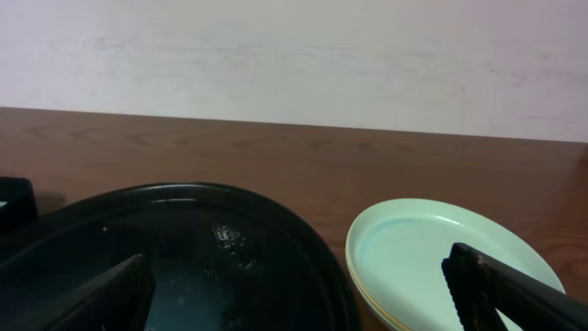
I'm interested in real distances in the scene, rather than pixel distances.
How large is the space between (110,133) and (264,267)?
0.43 meters

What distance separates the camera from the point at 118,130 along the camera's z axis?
0.56 meters

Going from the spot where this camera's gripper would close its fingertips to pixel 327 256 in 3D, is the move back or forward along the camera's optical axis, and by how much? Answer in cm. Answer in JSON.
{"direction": "forward", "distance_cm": 19.9}

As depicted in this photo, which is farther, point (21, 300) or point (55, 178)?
point (55, 178)

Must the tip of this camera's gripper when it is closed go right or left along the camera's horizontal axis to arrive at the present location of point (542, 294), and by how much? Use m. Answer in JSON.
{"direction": "right", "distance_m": 0.053}

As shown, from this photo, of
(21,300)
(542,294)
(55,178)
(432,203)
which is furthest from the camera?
(55,178)

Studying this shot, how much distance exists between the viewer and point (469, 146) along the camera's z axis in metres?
0.57

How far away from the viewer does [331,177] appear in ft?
1.49

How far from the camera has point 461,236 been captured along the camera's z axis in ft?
1.08

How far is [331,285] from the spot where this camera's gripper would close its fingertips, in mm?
198

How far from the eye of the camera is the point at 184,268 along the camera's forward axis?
29.3 centimetres

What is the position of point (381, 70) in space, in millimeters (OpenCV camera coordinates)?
(171, -178, 563)

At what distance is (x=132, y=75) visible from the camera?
59.2 centimetres

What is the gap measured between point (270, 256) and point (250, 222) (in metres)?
0.06

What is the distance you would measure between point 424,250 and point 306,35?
1.343 ft

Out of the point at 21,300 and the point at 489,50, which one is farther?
the point at 489,50

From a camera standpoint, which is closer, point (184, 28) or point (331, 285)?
point (331, 285)

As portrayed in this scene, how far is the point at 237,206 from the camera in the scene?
1.209 feet

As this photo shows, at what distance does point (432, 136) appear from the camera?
1.982ft

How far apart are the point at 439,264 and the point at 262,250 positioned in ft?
0.61

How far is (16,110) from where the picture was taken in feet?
2.04

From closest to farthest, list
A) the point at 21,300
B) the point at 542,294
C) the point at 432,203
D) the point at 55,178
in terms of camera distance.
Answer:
1. the point at 542,294
2. the point at 21,300
3. the point at 432,203
4. the point at 55,178

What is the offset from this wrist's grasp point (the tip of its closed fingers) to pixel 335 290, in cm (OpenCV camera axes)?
(4.0, 7.8, 17.2)

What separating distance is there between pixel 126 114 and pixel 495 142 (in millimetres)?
765

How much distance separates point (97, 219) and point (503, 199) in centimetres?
53.5

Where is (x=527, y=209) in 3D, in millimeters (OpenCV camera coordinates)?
(325, 62, 406)

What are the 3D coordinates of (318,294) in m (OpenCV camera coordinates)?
(0.025, 0.119, 0.273)
